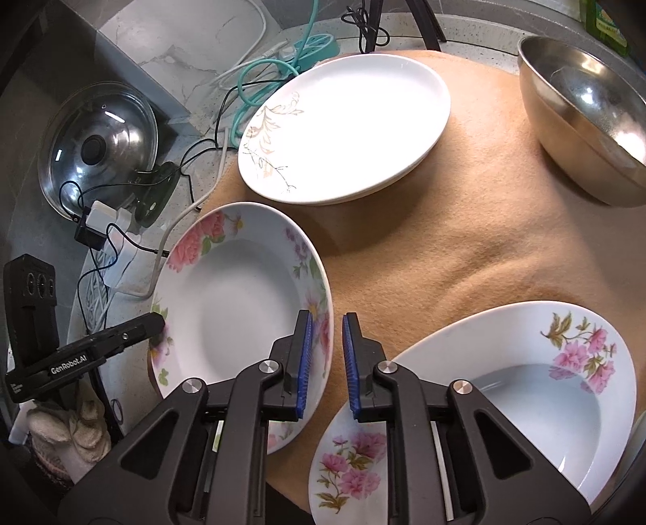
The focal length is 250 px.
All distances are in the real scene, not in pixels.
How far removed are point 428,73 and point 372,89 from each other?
2.31 inches

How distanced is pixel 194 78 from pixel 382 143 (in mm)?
381

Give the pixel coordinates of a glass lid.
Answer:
(97, 142)

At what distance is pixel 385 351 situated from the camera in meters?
0.132

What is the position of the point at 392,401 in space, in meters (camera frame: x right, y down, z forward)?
(0.022, 0.044, 0.065)

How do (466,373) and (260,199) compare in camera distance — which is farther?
(260,199)

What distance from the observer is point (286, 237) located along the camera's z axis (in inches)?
5.91

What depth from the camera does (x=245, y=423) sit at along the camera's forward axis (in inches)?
2.11

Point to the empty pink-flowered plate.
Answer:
[525, 400]

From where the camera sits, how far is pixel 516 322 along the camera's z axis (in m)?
0.086

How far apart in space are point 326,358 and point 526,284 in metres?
0.120

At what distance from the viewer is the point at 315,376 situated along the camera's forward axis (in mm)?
115

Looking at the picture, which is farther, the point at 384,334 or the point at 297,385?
the point at 384,334

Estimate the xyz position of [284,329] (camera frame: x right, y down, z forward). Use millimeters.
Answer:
(-23, 45, 150)

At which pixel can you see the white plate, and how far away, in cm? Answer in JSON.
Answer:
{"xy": [347, 125], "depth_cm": 19.5}

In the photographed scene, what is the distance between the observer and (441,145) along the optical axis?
158 mm

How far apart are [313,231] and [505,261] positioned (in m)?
0.129

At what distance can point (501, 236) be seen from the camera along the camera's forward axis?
12.3 cm

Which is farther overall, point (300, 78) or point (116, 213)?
point (116, 213)

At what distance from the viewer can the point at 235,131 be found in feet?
1.063
